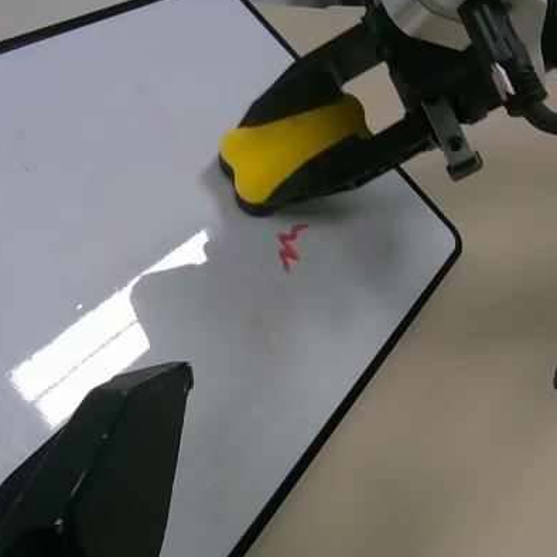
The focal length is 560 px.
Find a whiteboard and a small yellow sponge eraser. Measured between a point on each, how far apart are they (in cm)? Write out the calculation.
Whiteboard: pixel (68, 243), depth ≈ 19.5 cm
Small yellow sponge eraser: pixel (263, 154), depth ≈ 23.2 cm
Difference across the image ≈ 7.7 cm
Depth difference = 23.2 - 19.5 = 3.7 cm
Distance = √(difference across the image² + depth difference²) = √(7.7² + 3.7²) = 8.5 cm
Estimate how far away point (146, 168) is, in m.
0.22
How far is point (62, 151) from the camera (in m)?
0.21
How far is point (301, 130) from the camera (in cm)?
23.4
